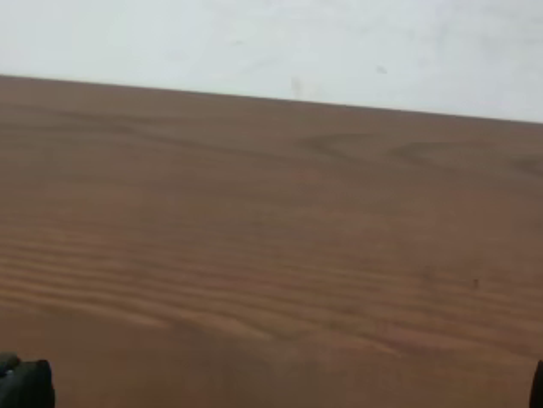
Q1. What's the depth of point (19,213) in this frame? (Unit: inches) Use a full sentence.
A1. From the viewpoint of this photo, point (19,213) is 16.6 inches away.

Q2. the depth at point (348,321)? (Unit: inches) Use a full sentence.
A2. Point (348,321) appears at a camera distance of 13.3 inches.

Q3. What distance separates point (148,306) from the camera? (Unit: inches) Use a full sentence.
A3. The distance between the lens and point (148,306) is 13.6 inches.

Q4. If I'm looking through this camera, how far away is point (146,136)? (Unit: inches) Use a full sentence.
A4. By my estimate, point (146,136) is 21.0 inches from the camera.

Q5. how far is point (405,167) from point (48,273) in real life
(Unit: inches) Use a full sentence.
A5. The actual distance between point (48,273) and point (405,167) is close to 12.1 inches.

